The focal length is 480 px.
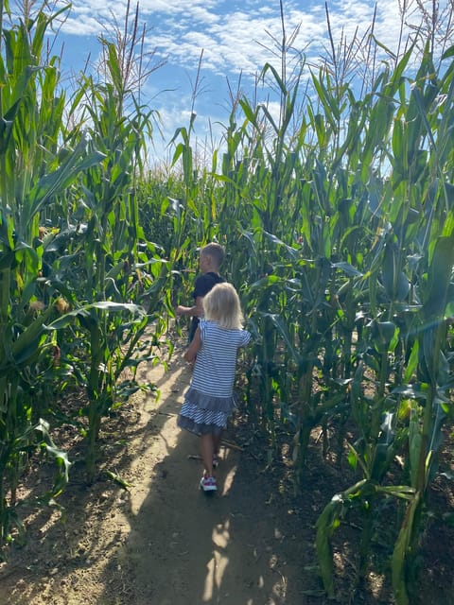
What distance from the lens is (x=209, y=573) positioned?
2264 millimetres

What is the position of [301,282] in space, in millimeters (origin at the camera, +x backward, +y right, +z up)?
(-2639, 411, 113)

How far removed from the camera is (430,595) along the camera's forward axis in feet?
6.95

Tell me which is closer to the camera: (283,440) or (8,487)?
(8,487)

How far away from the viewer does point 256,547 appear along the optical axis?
2.45 metres

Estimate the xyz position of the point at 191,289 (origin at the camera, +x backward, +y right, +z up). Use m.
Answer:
(-5.21, -0.39, 0.14)

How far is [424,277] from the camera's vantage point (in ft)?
6.25

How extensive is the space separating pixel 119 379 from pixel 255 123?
7.78 feet

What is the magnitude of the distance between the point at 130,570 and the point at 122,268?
1689 millimetres

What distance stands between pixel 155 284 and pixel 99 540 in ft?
4.83

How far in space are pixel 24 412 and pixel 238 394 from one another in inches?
85.6

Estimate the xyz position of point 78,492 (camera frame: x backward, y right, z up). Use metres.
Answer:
(-2.68, -0.83, -1.07)

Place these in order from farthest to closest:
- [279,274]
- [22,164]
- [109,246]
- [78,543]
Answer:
[279,274] > [109,246] > [78,543] > [22,164]

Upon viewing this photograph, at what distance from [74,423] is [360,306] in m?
1.71

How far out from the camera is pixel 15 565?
2152 millimetres

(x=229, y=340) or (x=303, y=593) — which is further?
(x=229, y=340)

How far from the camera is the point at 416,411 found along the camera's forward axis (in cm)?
199

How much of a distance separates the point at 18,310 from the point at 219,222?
243cm

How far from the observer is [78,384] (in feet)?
10.2

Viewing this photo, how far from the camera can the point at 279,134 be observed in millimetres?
2801

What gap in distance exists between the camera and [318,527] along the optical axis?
6.06 ft

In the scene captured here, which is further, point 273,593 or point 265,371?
point 265,371

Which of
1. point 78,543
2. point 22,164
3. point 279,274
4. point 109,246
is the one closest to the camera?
point 22,164
